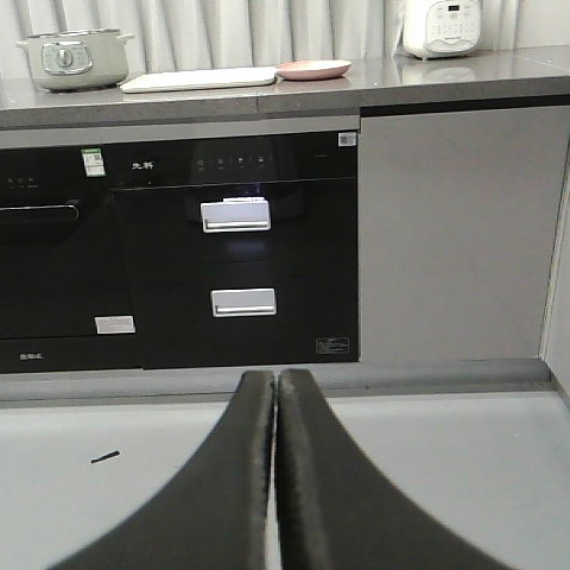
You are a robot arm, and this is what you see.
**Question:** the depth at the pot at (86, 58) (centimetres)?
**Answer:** Its depth is about 146 cm.

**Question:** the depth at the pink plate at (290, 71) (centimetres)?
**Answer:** Its depth is about 142 cm.

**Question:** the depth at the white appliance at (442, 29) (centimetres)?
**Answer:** Its depth is about 159 cm.

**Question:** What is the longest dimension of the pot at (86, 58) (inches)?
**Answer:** 9 in end to end.

